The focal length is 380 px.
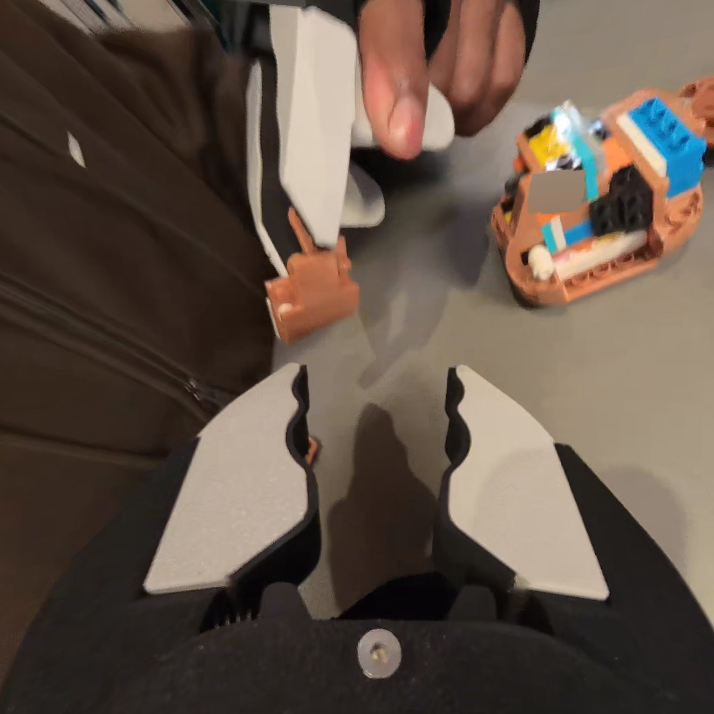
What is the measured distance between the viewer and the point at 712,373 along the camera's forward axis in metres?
0.116

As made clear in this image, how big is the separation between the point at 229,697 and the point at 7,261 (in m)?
0.203

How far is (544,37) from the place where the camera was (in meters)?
0.256

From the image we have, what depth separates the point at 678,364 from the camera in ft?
0.402

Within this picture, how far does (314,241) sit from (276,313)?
32 millimetres

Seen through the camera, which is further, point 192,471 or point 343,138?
point 343,138

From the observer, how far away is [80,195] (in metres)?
0.214

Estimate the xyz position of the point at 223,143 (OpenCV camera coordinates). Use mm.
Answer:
(-105, -167, 327)

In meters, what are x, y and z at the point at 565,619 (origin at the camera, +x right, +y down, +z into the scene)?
(0.032, 0.041, 0.052)

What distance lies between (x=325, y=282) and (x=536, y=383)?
0.093 m

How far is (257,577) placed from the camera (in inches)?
2.45

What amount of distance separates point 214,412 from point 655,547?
0.212 meters

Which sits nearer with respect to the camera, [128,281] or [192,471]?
[192,471]

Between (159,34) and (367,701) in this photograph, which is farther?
(159,34)

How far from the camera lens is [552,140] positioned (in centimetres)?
13.1

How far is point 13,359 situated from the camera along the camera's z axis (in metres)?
0.163

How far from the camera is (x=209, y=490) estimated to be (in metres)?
0.077

